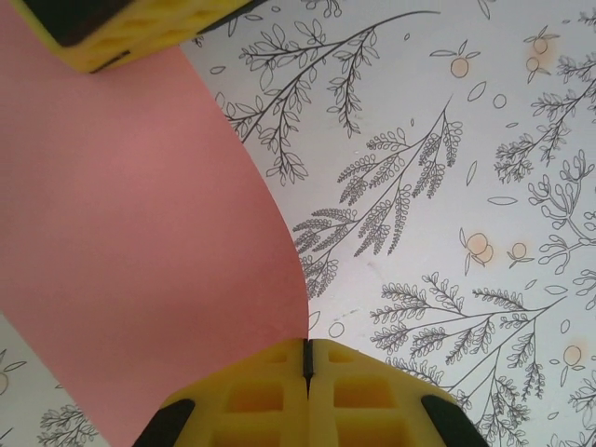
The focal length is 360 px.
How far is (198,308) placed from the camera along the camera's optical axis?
0.13 meters

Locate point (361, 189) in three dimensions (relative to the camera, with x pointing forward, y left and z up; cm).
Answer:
(14.3, -2.4, 1.4)

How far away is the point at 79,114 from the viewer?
0.12m

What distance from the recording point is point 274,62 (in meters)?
0.14

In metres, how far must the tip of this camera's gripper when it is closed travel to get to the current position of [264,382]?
0.03

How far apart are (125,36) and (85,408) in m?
0.12

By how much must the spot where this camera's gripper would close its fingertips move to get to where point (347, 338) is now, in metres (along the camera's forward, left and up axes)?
(0.049, -0.017, -0.011)

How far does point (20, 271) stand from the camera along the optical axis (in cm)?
12.2

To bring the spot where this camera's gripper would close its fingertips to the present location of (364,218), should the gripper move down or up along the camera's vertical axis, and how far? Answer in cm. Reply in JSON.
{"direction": "up", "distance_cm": 3.7}

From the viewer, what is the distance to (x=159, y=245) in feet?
0.41

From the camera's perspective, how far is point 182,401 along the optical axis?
0.204 ft

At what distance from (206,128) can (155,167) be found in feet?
0.07

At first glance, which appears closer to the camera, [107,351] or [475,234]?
[107,351]

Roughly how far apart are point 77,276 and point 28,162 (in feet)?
0.14

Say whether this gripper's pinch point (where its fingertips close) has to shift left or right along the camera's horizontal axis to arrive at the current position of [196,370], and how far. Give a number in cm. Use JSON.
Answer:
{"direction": "left", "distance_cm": 4.0}

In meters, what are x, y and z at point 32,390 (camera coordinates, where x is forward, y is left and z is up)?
(0.124, 0.093, -0.057)

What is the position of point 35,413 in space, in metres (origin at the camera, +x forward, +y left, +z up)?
(0.124, 0.092, -0.066)

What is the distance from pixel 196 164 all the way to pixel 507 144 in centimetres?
12.8

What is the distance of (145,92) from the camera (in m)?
0.12

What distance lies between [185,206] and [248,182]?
23 mm

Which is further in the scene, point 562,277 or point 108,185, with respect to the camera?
point 562,277

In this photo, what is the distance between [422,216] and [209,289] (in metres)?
0.09

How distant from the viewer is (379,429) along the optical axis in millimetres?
57

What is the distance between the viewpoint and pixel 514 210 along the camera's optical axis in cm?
15.5
